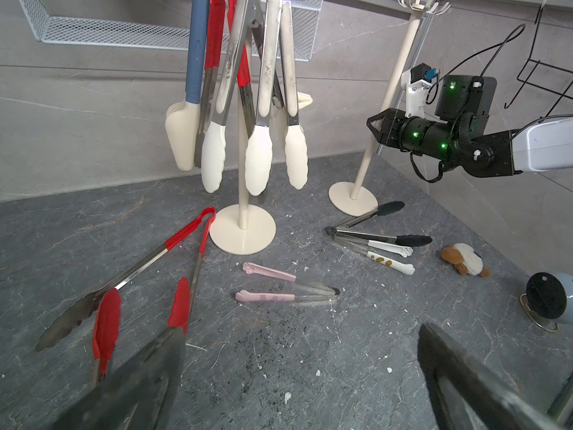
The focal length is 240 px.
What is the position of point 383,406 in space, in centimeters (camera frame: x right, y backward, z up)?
(13.6, -33.6, -24.8)

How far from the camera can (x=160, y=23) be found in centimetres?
45.4

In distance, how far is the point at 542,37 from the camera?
46.9 centimetres

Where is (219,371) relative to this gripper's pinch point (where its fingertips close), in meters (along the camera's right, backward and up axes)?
(-0.097, -0.248, -0.154)

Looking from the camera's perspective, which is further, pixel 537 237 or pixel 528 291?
pixel 537 237

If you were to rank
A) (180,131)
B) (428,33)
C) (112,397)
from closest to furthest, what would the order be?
(112,397) → (180,131) → (428,33)

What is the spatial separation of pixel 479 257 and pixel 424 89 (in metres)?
0.365

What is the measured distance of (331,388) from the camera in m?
0.344

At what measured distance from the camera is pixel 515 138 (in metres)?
0.292

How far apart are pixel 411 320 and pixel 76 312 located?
52.2cm

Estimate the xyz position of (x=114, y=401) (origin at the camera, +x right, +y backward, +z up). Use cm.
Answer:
(-4.4, -6.8, -4.5)

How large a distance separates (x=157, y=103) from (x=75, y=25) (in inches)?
6.40

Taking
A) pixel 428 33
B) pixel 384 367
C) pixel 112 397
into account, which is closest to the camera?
pixel 112 397

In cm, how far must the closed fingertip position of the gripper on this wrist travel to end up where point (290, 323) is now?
32.7

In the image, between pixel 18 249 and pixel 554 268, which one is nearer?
pixel 18 249

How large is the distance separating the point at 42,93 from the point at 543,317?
1006 millimetres

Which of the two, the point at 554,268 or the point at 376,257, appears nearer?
the point at 376,257

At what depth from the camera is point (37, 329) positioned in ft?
1.178

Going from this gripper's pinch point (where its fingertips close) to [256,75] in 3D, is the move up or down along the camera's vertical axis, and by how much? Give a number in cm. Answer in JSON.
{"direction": "up", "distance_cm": 22.1}

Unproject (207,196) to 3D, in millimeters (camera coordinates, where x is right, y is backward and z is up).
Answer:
(-185, -588, 42)

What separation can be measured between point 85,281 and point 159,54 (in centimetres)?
41.1

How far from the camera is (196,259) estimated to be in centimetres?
46.5

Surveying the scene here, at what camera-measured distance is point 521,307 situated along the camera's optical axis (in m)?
0.475

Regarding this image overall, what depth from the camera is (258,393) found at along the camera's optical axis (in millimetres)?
332

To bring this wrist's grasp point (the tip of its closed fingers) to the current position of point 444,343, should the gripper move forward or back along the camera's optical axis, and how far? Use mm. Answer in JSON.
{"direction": "back", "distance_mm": 17}

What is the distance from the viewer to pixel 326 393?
0.340m

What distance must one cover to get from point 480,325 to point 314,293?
0.320 m
